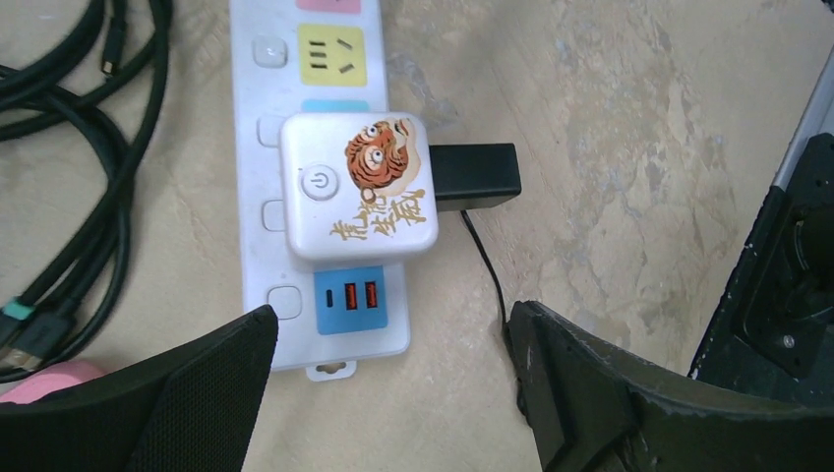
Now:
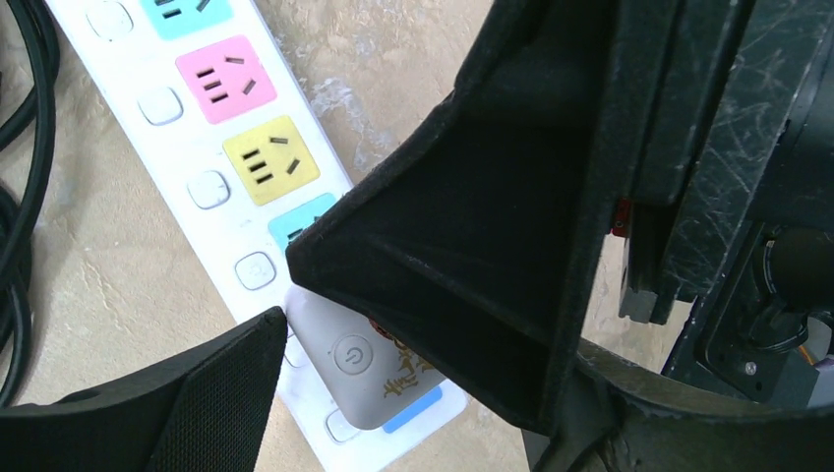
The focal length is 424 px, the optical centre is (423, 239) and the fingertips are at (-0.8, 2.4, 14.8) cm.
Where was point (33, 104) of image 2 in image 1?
[152, 46]
